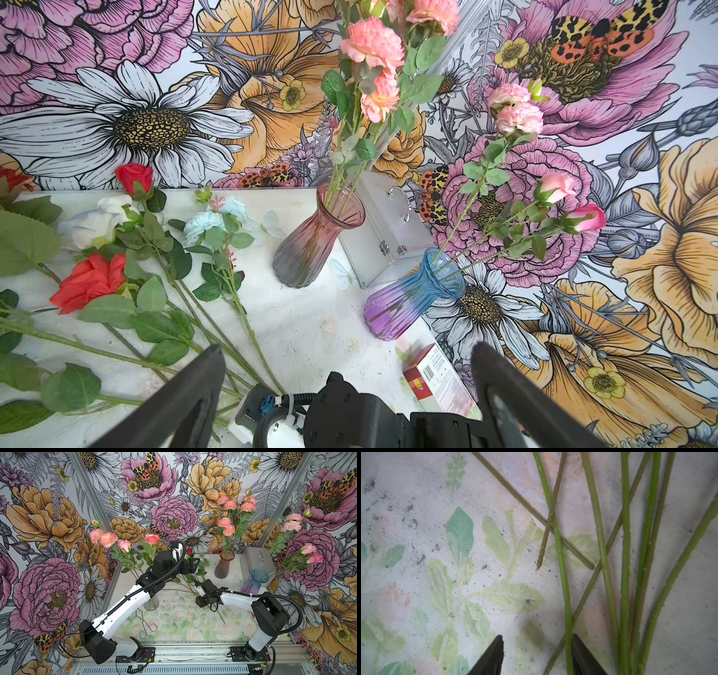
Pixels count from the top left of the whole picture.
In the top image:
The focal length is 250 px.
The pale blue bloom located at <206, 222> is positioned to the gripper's left.
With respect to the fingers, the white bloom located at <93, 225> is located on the left.
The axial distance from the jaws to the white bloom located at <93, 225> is 25.0cm.
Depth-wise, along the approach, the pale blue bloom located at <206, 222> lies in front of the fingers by 33.8cm.
